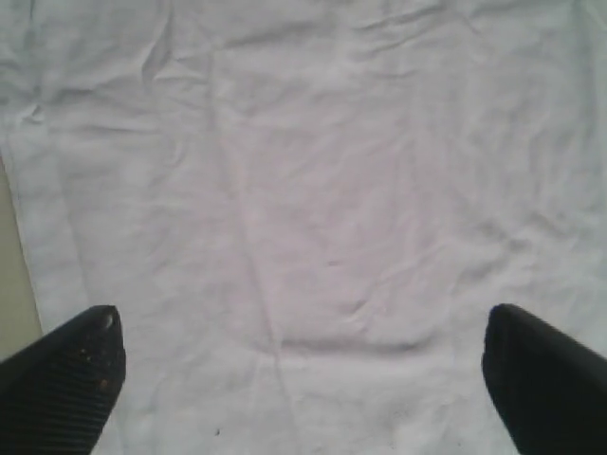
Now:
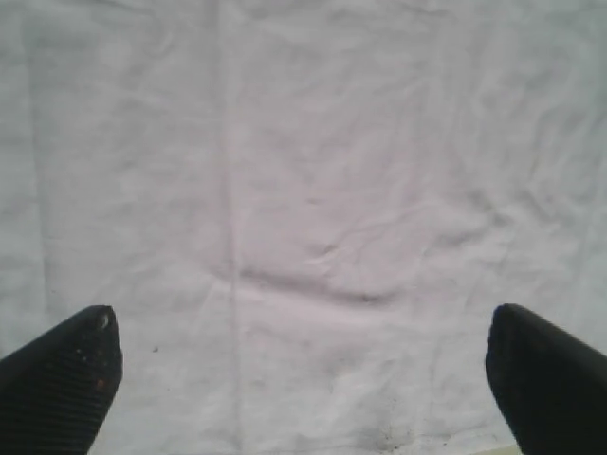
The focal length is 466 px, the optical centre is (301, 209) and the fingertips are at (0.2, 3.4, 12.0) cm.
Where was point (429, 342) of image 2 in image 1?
[478, 380]
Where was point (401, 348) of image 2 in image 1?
[452, 390]
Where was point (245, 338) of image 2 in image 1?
[298, 407]
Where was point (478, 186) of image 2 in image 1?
[487, 217]
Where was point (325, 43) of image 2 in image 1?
[315, 123]
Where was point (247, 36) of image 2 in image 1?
[246, 132]
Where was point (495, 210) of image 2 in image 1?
[510, 237]
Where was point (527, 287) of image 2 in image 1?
[563, 305]
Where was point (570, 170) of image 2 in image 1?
[573, 184]
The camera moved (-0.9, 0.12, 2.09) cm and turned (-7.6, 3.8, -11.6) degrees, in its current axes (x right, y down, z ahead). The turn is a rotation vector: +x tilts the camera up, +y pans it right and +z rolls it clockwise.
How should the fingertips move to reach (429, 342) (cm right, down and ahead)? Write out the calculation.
In image 1: (478, 380)
Lens distortion: small
Without the rotation = (478, 380) rotated by (7.6, -3.8, 11.6) degrees = (408, 337)
Parallax in x = 408 − 429 = -21 px
Pixels from centre = 408 − 301 = 107 px
Depth = (focal length × move right − pixels from centre × move ahead) / parallax = (466 × (-0.9) − 107 × 2.09) / (-21) = (-419.4 − 223.63) / (-21) = -643.03 / (-21) = 30.6 cm
Right of the camera = (x − centre x) × depth / focal length = (429 − 301) × 30.6 / 466 = 8.4 cm
Down from the camera = (y − centre y) × depth / focal length = (342 − 209) × 30.6 / 466 = 8.7 cm
Offset = (right, down, depth) − fingertips = (8.4, 8.7, 30.6) − (0.2, 3.4, 12.0) = (8.2, 5.3, 18.6) cm
Would the fingertips close on that exact spot? no
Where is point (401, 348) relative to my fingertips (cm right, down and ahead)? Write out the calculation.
In image 1: (452, 390)
Lens distortion: small
Without the rotation = (452, 390) rotated by (7.6, -3.8, 11.6) degrees = (382, 342)
Parallax in x = 382 − 401 = -19 px
Pixels from centre = 382 − 301 = 81 px
Depth = (focal length × move right − pixels from centre × move ahead) / parallax = (466 × (-0.9) − 81 × 2.09) / (-19) = (-419.4 − 169.29) / (-19) = -588.69 / (-19) = 31.0 cm
Right of the camera ≈ 6.5 cm
Down from the camera ≈ 9.1 cm
Offset = (right, down, depth) − fingertips = (6.5, 9.1, 31.0) − (0.2, 3.4, 12.0) = (6.3, 5.7, 19.0) cm
Would the fingertips close on that exact spot? no
